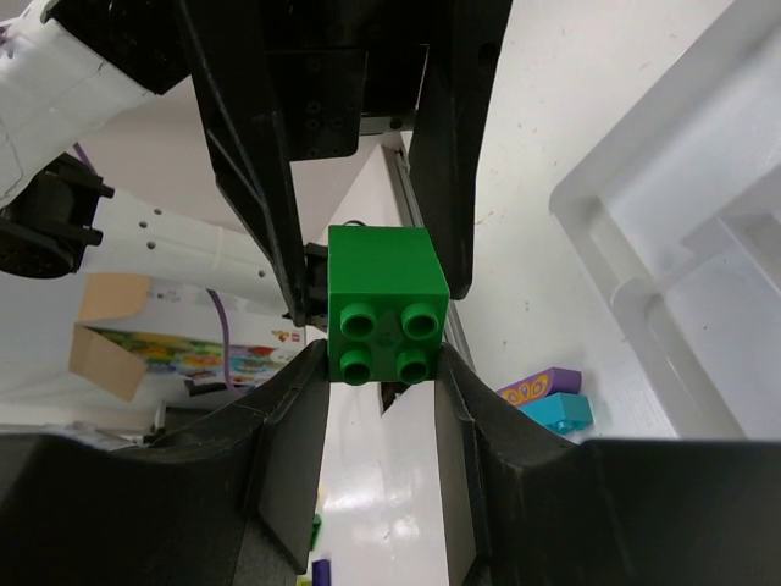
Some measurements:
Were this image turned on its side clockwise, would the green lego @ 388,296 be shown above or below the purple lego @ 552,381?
above

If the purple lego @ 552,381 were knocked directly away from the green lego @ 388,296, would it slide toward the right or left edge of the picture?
right

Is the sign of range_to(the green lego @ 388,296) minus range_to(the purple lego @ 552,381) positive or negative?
negative

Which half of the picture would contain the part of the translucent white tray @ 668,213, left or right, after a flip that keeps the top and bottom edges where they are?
left

